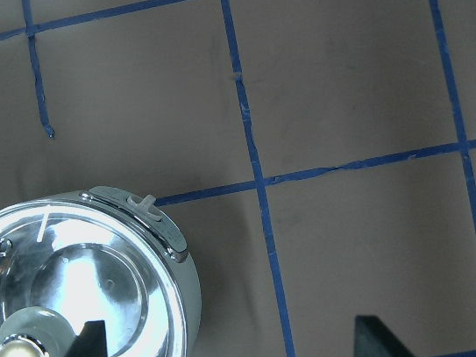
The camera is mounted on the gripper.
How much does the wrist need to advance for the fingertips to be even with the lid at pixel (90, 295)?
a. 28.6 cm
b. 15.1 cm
a
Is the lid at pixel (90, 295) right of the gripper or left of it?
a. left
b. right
a
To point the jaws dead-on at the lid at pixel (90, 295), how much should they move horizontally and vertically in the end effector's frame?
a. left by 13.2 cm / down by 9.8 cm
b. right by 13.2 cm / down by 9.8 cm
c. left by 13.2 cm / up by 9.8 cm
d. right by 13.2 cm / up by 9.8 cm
a
